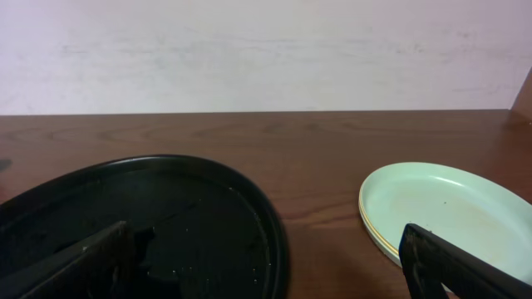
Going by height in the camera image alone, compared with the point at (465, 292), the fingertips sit higher.
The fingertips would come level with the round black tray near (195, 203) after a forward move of 227 mm.
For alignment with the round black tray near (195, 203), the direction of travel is left.
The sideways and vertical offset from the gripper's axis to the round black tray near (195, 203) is 93 mm left and 147 mm down.
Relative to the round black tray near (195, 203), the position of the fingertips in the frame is lower.
